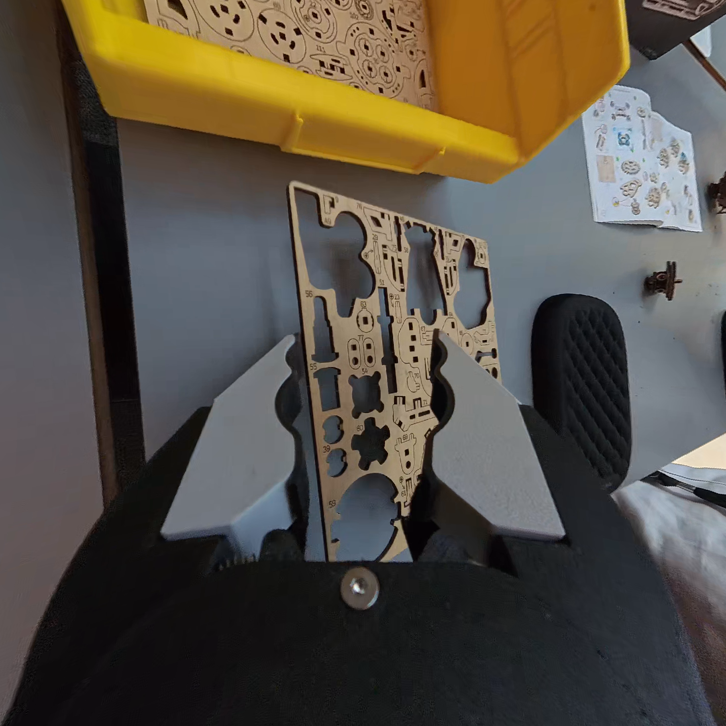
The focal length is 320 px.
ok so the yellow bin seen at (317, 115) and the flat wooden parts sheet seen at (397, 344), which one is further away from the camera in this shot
the flat wooden parts sheet

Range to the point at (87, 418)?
Depth: 13.6 cm.

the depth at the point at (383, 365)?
About 18.7 cm from the camera.

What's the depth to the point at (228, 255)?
That's 16.2 cm.

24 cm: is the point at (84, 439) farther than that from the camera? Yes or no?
no

